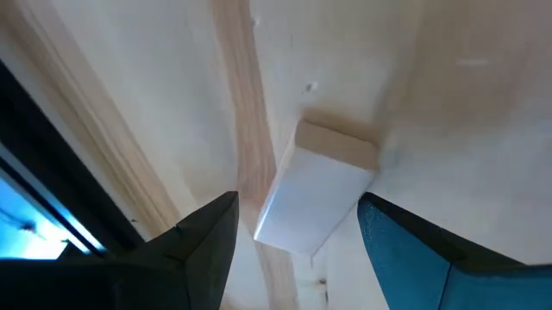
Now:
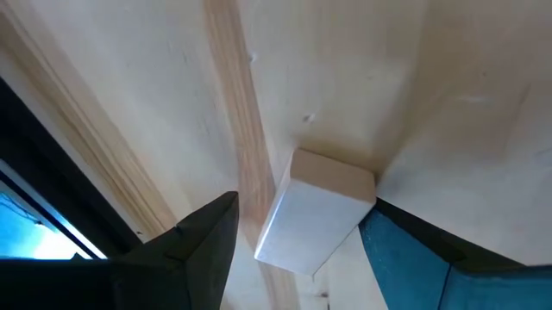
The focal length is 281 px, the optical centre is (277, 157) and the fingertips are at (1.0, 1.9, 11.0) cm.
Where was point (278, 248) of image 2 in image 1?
[276, 229]
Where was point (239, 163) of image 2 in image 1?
[239, 141]
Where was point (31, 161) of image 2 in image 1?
[30, 147]
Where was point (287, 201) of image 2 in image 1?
[289, 176]
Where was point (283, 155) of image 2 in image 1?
[285, 129]
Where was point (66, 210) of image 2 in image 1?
[65, 199]
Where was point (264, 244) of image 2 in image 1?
[263, 225]
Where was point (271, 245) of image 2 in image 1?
[270, 226]
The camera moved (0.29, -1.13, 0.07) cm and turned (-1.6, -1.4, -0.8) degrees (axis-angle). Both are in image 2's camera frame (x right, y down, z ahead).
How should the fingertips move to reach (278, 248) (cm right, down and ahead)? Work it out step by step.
In image 1: (276, 229)
Lens distortion: small
Without the rotation = (276, 229) rotated by (1.6, 1.4, 0.8) degrees = (282, 221)
Disparity in y = 221 - 248 = -27 px
Pixels from centre = 221 - 157 = 64 px
Depth = (focal length * move down - pixels from centre * move ahead) / disparity = (281 * (-1.13) - 64 * 0.07) / (-27) = (-317.53 - 4.48) / (-27) = -322.01 / (-27) = 11.9 cm
Right of the camera = (x - centre x) * depth / focal length = (278 - 277) * 11.9 / 281 = 0.0 cm
Down from the camera = (y - centre y) * depth / focal length = (248 - 157) * 11.9 / 281 = 3.9 cm
From the fingertips = (right, down, depth) - fingertips = (0.0, 3.9, 11.9) - (1.0, 1.9, 11.0) = (-1.0, 2.0, 0.9) cm
Would the fingertips close on that exact spot? no
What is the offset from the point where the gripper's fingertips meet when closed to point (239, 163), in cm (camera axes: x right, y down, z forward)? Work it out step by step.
In image 1: (239, 141)
Lens distortion: small
Without the rotation = (239, 141) rotated by (1.6, 1.4, 0.8) degrees = (246, 133)
Disparity in y = 133 - 163 = -30 px
Pixels from centre = 133 - 157 = -24 px
Depth = (focal length * move down - pixels from centre * move ahead) / disparity = (281 * (-1.13) - (-24) * 0.07) / (-30) = (-317.53 - (-1.68)) / (-30) = -315.85 / (-30) = 10.5 cm
Right of the camera = (x - centre x) * depth / focal length = (239 - 277) * 10.5 / 281 = -1.4 cm
Down from the camera = (y - centre y) * depth / focal length = (163 - 157) * 10.5 / 281 = 0.2 cm
From the fingertips = (right, down, depth) - fingertips = (-1.4, 0.2, 10.5) - (1.0, 1.9, 11.0) = (-2.4, -1.7, -0.5) cm
Would the fingertips close on that exact spot? maybe
